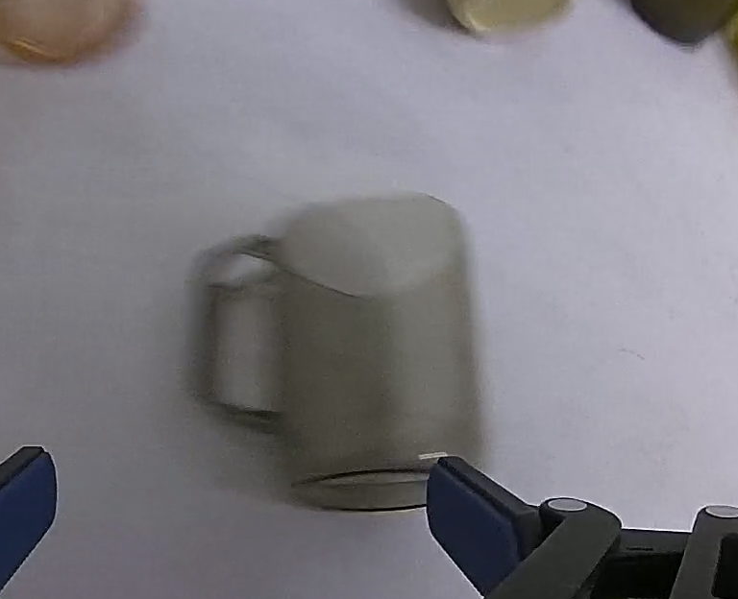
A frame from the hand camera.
From the camera's viewpoint, the farther of point <576, 476> and point <443, 12> is point <443, 12>.
distance from point <667, 77> to point <576, 476> is roughly 29.1 cm
A straight line from point <443, 12> to point <729, 324> would be 23.2 cm long.
The real-world distance between point <573, 495> and point <234, 41> is approximately 25.8 cm.
